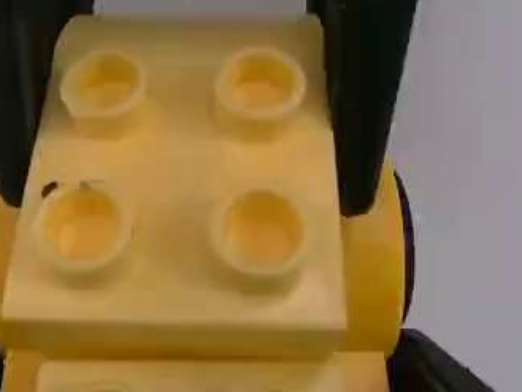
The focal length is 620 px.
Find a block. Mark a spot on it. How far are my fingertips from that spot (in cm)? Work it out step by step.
Where the fingertips would meet: pixel (197, 369), depth ≈ 9.5 cm
Block: pixel (178, 234), depth ≈ 6.1 cm
Forward = object depth - fingertip depth = 6.1 - 9.5 = -3.4 cm
Right of the fingertips ≈ -0.2 cm
Down from the fingertips ≈ -2.6 cm
Straight-line distance = sqrt(forward^2 + right^2 + down^2) = sqrt((-3.4)^2 + (-0.2)^2 + (-2.6)^2) = 4.3 cm
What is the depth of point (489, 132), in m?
0.13
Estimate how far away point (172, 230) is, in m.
0.06
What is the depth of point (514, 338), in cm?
10.5
